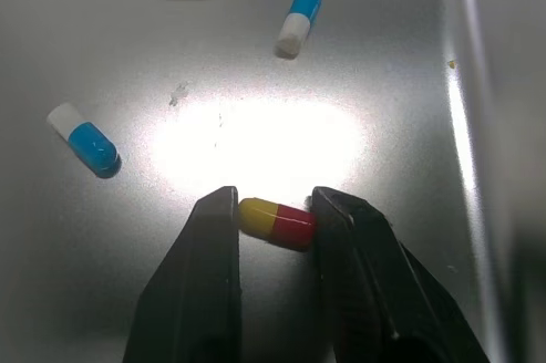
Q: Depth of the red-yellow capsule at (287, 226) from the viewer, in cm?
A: 9.9
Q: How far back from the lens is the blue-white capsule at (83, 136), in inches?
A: 4.1
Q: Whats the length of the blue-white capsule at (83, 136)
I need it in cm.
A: 2.3
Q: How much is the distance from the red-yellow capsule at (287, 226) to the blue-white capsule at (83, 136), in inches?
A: 2.1
